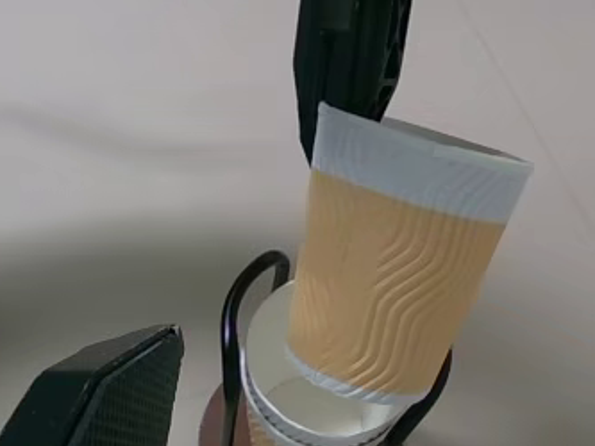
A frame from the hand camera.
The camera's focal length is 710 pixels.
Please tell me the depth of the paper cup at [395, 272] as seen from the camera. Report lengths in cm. around 21.5 cm
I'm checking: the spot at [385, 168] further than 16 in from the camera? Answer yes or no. no
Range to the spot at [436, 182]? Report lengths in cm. around 20.0 cm
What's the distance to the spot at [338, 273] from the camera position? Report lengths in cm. around 22.5 cm
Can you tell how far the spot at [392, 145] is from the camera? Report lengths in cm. around 20.0 cm
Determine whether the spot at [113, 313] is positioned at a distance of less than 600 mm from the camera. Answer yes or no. yes
